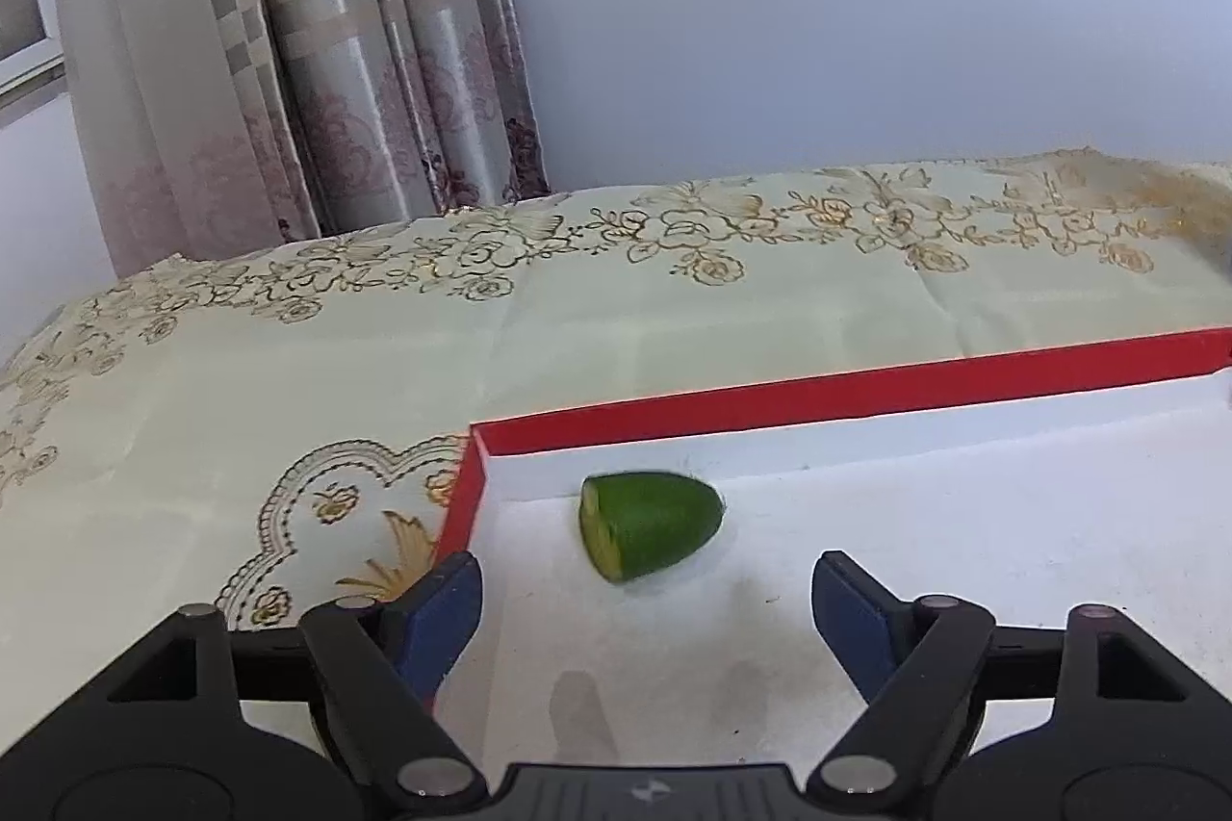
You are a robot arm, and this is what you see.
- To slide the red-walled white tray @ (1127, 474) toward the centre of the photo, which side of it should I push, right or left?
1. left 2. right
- 2
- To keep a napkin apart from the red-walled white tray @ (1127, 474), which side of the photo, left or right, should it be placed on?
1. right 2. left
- 2
